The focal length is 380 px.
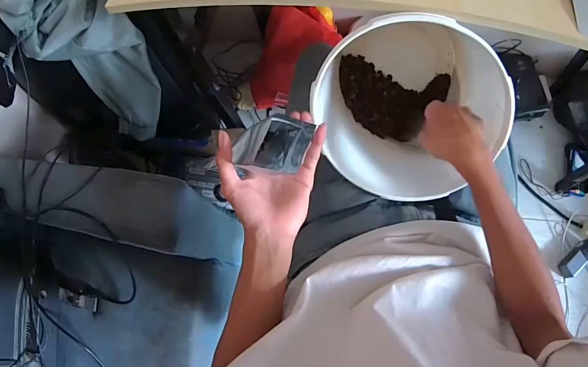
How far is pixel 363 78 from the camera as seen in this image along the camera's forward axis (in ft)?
2.01

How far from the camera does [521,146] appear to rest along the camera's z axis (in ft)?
3.34

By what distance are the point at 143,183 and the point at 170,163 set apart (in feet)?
1.34

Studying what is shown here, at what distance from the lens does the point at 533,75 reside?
3.280 ft

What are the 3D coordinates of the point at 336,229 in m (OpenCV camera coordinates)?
(0.055, 0.060, 0.486)

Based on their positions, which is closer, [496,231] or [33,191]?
[496,231]

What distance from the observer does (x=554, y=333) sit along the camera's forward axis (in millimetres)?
297

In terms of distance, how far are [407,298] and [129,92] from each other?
0.62 metres

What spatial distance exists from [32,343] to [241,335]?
0.48 meters

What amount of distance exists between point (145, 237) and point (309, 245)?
0.25m

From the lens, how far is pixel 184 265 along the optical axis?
61.8cm

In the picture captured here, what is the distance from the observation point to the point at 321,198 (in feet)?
1.65

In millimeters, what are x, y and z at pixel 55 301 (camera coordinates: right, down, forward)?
(-462, 224, 593)

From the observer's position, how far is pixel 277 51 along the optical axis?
0.98 m

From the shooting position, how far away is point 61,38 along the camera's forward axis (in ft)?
1.69

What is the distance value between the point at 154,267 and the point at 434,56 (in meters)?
0.61

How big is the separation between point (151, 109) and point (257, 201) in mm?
489

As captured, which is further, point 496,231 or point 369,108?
point 369,108

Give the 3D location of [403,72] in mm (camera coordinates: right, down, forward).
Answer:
(187, -193, 616)

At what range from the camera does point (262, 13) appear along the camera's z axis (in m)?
0.99
